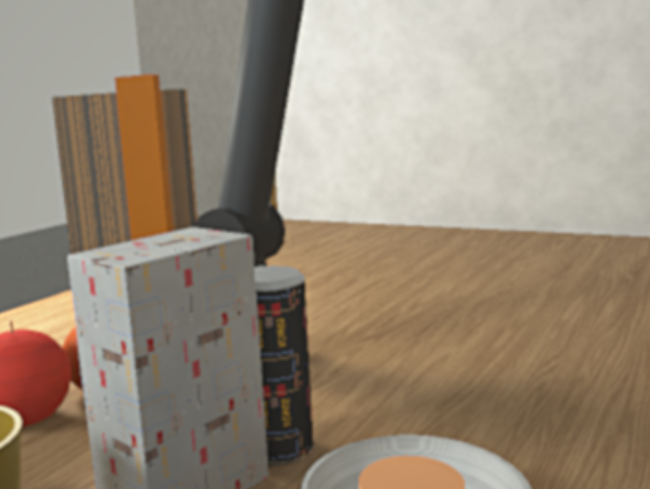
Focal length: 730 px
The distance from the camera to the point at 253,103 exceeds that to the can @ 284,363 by 12.6 centimetres.
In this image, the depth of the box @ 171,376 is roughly 41.9 centimetres.
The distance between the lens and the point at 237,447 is 46.8 centimetres.
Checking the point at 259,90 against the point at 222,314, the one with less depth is the point at 222,314.
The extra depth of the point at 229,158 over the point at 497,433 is 9.2 centimetres.
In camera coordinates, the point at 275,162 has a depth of 64.9 centimetres.
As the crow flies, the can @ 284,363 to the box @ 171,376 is 9.6 centimetres.
